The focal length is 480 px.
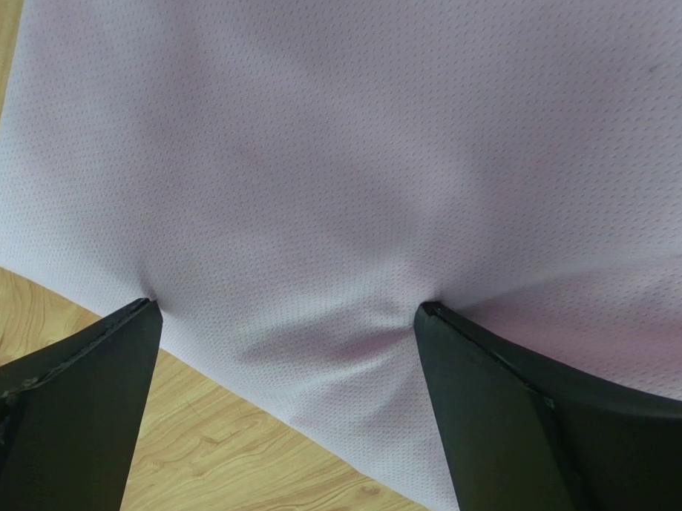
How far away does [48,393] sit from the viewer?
0.256ft

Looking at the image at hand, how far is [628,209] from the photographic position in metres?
0.121

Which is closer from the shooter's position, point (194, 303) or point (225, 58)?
point (225, 58)

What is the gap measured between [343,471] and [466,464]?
136 millimetres

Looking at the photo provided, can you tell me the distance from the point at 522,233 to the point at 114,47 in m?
0.121

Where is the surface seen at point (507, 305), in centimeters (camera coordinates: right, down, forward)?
(4.8, 1.5, 14.5)

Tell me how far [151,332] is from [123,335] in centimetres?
2.3

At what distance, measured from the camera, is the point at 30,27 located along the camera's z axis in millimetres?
127

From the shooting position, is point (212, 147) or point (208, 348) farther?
point (208, 348)

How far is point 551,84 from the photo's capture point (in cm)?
11.3

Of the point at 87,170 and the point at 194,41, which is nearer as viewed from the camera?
the point at 194,41

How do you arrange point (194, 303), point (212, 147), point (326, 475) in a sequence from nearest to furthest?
1. point (212, 147)
2. point (194, 303)
3. point (326, 475)

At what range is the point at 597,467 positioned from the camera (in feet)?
0.216

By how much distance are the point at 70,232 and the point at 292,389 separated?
10.0cm

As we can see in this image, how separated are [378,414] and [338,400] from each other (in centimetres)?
1.5

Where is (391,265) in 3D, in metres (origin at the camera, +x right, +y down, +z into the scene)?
(0.014, 0.003, 0.143)

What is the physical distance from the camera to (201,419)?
9.06 inches

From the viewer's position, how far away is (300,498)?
0.840 feet

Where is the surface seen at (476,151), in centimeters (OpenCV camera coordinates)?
(3.3, -2.6, 12.3)

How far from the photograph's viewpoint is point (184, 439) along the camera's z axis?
245 mm

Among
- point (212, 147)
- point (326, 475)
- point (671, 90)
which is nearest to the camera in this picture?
point (671, 90)

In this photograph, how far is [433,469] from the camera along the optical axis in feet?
0.591
